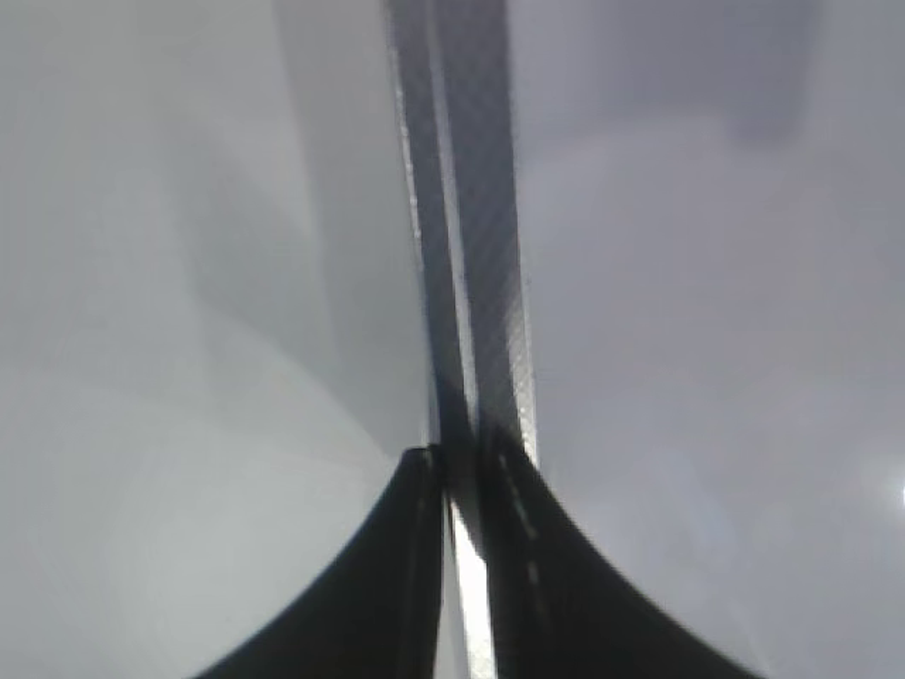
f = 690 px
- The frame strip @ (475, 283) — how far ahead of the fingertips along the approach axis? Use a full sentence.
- For the fingertips to be even with the frame strip @ (475, 283), the arm must advance 0.4 in.
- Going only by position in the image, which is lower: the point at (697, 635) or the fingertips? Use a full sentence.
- The point at (697, 635) is lower in the image.
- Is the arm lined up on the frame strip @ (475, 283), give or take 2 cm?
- no
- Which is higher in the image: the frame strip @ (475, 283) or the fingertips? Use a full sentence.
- The frame strip @ (475, 283) is higher in the image.
